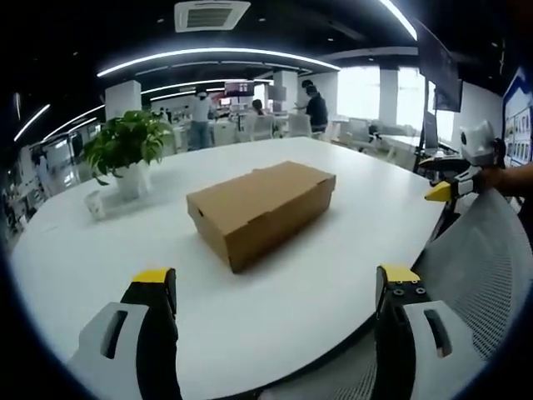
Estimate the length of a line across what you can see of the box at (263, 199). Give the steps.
Real size ≈ 16.4 cm
Edge pixels: (246, 174), (289, 237)
Size in the image = √((289 − 246)² + (237 − 174)²) = 76 px
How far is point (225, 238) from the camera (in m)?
0.23
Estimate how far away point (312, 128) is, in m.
3.06
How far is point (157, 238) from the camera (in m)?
0.33
